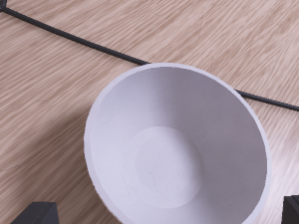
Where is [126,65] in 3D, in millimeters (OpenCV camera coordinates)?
(-17, -35, 214)

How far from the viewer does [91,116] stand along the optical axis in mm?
139

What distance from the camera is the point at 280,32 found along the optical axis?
0.914 ft

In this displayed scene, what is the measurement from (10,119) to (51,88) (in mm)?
32

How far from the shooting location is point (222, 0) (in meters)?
0.28

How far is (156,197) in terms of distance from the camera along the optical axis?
0.546 feet

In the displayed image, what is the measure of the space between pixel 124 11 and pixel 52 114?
11.2 cm

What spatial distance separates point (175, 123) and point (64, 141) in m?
0.07

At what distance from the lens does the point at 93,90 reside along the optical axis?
0.645ft

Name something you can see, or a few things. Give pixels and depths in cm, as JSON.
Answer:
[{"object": "bowl", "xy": [177, 155], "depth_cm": 18.3}]

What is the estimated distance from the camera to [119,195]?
0.15 metres

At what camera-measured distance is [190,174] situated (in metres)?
0.18

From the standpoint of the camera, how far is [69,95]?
7.50 inches

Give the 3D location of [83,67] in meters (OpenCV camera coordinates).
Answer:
(-0.047, -0.032, 0.204)
